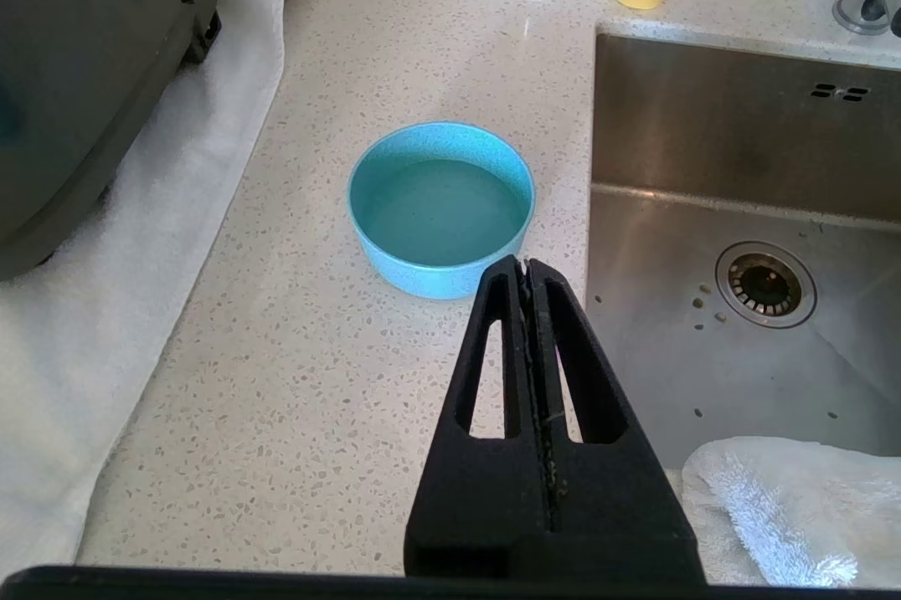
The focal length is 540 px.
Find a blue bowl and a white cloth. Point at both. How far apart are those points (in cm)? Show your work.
Blue bowl: pixel (441, 199), depth ≈ 37.0 cm
White cloth: pixel (51, 337), depth ≈ 32.3 cm
Difference across the image ≈ 24.9 cm
Depth difference = 37.0 - 32.3 = 4.7 cm
Straight-line distance = √(difference across the image² + depth difference²) = √(24.9² + 4.7²) = 25.3 cm
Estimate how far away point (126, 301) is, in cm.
33.7
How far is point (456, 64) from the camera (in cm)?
45.7
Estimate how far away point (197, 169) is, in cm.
38.8
